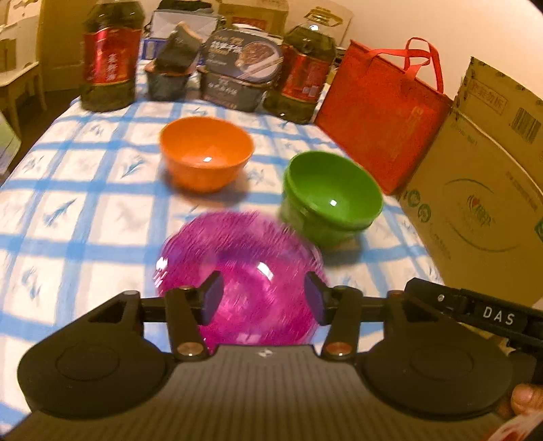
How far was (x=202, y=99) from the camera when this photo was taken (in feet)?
2.049

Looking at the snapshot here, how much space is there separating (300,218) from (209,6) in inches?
63.79

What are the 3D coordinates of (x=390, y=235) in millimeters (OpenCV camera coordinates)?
(245, 41, 448)

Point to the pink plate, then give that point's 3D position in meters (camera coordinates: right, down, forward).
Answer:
(237,274), at (-0.033, 0.073, 0.306)

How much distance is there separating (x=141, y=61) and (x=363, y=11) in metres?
1.568

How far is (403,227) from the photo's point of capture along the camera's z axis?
47.8 centimetres

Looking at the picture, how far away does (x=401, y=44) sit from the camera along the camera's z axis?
3.511 feet

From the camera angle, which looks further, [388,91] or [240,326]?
[388,91]

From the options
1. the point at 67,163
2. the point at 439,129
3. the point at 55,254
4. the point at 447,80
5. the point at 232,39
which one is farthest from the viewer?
the point at 447,80

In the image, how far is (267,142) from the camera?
55.4 centimetres

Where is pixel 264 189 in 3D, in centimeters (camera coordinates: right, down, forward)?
(-0.1, -4.4, 43.6)

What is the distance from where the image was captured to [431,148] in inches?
17.91

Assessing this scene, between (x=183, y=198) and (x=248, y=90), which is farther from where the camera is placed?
(x=248, y=90)

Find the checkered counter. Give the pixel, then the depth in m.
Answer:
(85, 210), 0.296 m

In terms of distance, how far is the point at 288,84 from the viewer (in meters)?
0.612

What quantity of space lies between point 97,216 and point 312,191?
0.332 meters

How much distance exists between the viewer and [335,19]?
18.74 inches

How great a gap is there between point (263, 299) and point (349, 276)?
0.469 feet

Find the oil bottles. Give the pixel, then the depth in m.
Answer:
[108, 54], 0.390 m

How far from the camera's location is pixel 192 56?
508mm
